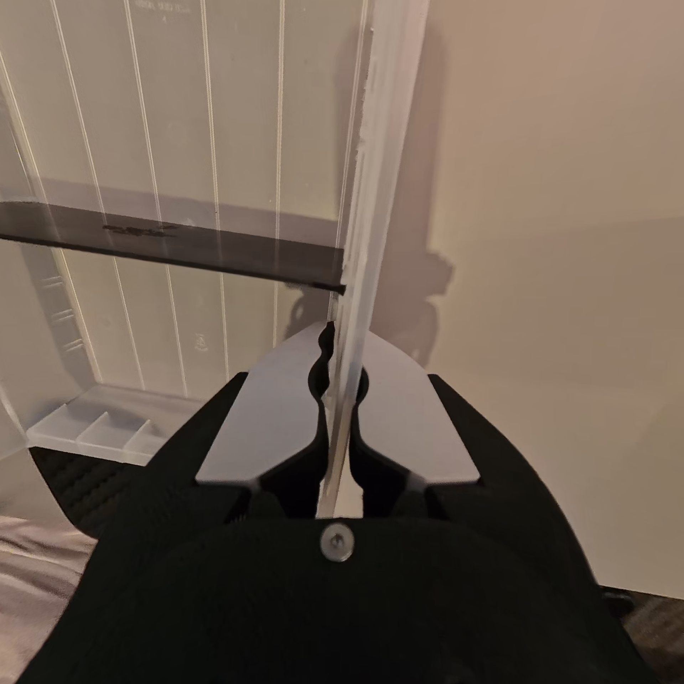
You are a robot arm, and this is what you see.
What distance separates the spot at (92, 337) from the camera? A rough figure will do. 21 cm
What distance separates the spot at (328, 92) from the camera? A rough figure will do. 13 cm
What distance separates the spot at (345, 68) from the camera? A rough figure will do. 13 cm
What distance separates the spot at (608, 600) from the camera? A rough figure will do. 140 cm
